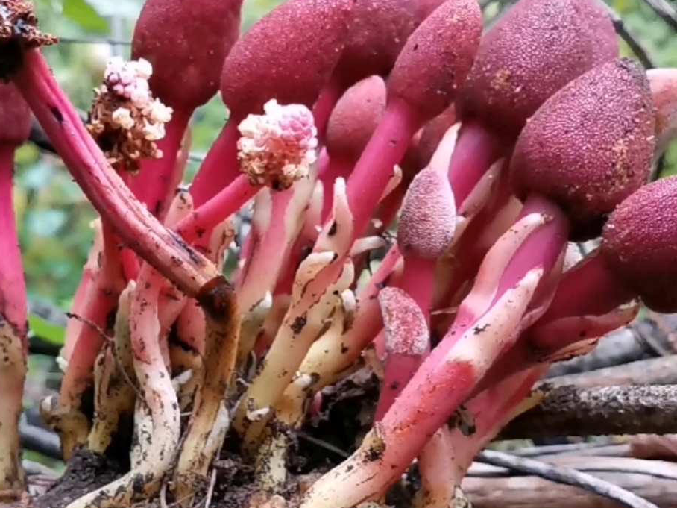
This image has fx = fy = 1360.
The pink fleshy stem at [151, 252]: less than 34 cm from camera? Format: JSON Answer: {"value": true}
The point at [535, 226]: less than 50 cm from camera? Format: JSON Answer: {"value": true}
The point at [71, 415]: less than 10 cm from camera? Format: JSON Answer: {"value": false}
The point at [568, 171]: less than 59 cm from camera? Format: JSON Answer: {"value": true}
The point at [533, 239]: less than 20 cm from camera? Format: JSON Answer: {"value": false}
